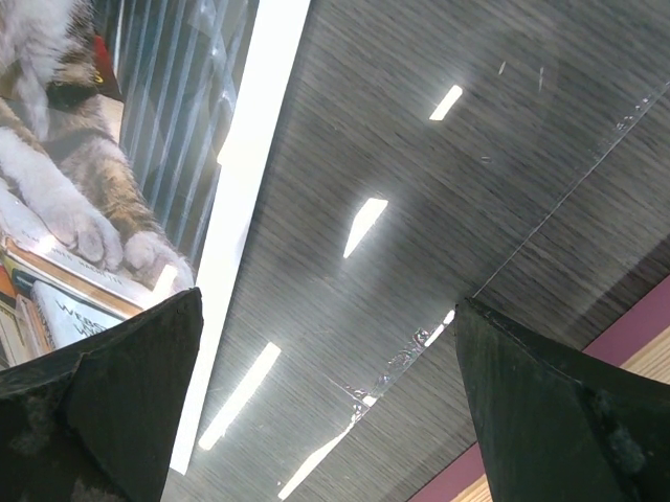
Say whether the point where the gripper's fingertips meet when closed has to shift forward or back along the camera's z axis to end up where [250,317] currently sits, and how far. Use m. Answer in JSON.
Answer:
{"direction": "forward", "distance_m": 0.032}

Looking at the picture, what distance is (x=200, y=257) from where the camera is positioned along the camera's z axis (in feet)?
0.582

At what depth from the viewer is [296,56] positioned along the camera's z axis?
0.141 m

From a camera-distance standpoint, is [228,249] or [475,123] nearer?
[475,123]

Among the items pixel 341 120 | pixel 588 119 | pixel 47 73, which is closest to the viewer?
pixel 588 119

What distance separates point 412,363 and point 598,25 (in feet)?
0.382

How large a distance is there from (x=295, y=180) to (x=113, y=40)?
82mm

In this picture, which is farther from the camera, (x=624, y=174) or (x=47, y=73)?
(x=47, y=73)

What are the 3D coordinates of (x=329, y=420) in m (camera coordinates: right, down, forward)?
(-0.002, 0.070, 0.186)

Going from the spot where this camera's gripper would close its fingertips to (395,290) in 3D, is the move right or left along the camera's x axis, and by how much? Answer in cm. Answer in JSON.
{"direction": "right", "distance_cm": 2.4}

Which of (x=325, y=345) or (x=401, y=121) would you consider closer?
(x=401, y=121)

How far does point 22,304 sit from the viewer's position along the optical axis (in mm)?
224

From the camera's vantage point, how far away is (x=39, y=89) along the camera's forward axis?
17.6 centimetres

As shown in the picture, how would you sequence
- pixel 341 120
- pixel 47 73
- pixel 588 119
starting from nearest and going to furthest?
1. pixel 588 119
2. pixel 341 120
3. pixel 47 73

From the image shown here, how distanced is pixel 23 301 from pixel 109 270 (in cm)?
6.6

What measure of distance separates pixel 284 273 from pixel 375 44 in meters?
0.084

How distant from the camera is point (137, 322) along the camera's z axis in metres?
0.113

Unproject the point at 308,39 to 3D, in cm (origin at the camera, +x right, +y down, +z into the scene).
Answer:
(-0.8, -6.5, 13.8)

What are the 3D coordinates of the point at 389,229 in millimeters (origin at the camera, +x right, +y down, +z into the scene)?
(18, -7, 150)

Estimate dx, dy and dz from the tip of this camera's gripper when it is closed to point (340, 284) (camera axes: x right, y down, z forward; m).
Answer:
(0.006, -0.005, 0.013)

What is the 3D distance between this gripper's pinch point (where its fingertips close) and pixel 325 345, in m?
0.031

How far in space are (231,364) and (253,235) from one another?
0.061 m

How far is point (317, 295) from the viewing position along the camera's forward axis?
6.60 inches

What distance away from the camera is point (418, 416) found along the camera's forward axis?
17.1 centimetres

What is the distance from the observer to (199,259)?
178mm

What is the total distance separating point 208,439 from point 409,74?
0.600 ft

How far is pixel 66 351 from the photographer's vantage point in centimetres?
9.4
